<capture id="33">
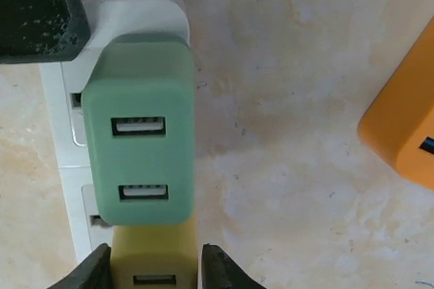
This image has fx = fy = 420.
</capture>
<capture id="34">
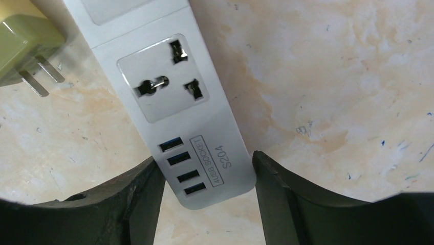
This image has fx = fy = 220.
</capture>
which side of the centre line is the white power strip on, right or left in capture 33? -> left
